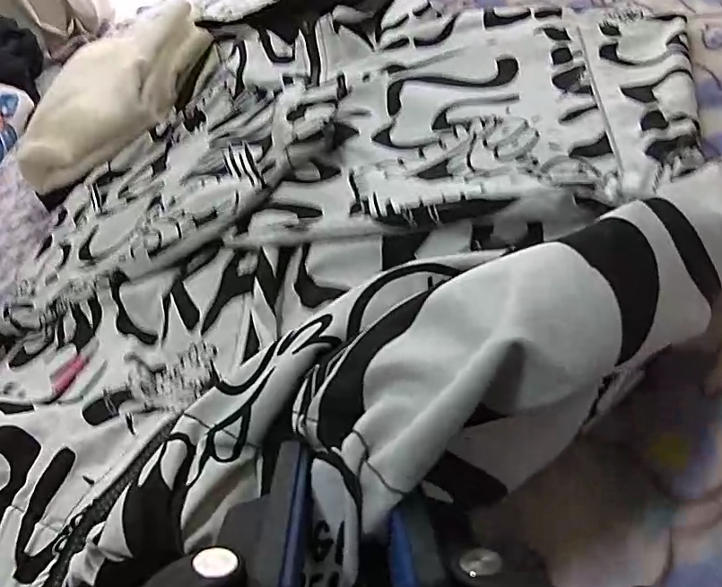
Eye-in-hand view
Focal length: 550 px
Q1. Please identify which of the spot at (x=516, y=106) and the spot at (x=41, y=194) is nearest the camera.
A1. The spot at (x=516, y=106).

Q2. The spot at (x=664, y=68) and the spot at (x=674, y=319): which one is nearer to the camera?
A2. The spot at (x=674, y=319).

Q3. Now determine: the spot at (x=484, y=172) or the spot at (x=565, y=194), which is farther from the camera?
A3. The spot at (x=484, y=172).

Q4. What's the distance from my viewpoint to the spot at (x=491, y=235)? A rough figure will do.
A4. 11 inches.

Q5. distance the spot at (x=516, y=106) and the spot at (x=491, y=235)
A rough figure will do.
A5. 5 inches.

